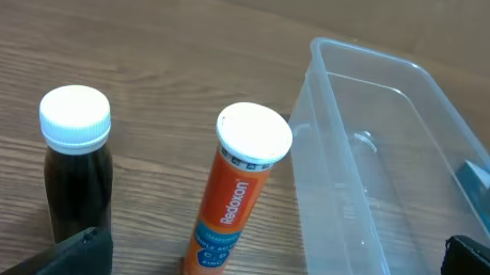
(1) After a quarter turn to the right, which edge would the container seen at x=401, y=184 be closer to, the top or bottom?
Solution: bottom
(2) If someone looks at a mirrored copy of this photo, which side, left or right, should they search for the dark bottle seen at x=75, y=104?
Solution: right
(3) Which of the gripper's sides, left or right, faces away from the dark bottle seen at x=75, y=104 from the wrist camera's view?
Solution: right
